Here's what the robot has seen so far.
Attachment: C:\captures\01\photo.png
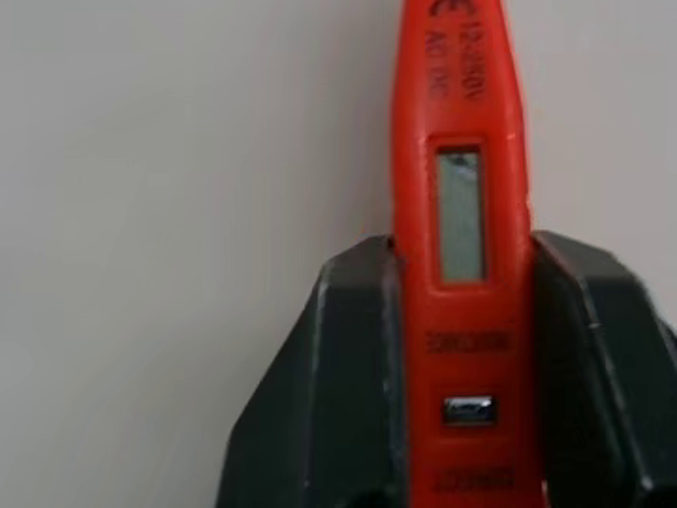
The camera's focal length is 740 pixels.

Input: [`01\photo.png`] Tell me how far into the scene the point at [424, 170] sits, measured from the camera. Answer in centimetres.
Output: 8.8 cm
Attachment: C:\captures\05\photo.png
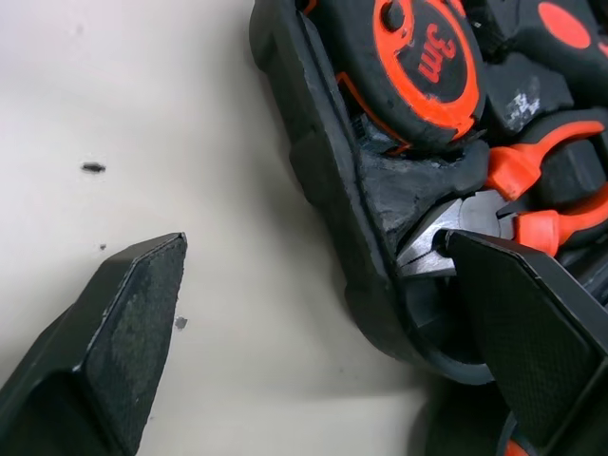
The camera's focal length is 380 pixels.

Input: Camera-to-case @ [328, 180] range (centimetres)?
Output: 10.7 cm
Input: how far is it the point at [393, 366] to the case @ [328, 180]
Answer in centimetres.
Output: 6.4 cm
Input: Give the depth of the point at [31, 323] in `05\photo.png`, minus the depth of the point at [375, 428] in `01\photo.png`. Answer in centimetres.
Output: 2.7 cm
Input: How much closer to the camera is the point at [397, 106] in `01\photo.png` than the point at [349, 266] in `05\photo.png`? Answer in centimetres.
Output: 2.1 cm
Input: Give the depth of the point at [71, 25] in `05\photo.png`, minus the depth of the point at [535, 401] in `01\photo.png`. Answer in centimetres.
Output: 2.8 cm
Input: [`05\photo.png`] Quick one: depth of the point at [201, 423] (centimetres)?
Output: 9.5 cm
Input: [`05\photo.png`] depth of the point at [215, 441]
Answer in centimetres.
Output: 9.6 cm
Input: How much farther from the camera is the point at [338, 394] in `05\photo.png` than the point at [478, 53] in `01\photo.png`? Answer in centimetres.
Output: 2.4 cm
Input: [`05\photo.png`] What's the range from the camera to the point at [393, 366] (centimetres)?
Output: 12.1 cm
